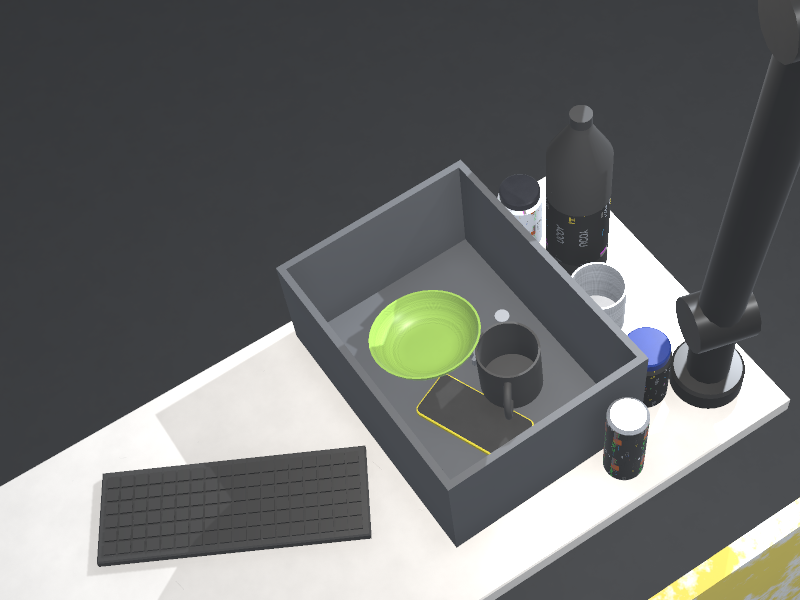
Based on this photo, what's the distance between the keyboard seen at <234, 506> and the phone seen at <469, 415>? A rough figure will do.
1 ft
The mug seen at <509, 358> is how far from pixel <455, 154>? A rough figure will do.
5 ft
Find the distance between pixel <506, 418> and pixel <534, 80>. A rough figure will do.
6 ft
What is the direct line distance between the can seen at <625, 438> and pixel <66, 172>? A rough figure will do.
7 ft
